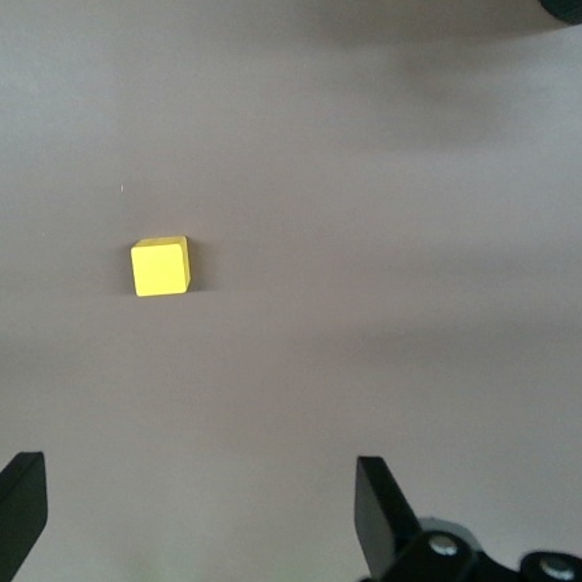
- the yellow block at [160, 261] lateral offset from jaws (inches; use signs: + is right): -2.5
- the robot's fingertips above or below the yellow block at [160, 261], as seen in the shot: below
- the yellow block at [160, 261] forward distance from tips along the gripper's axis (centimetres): 35.1
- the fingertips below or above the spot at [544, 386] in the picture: below
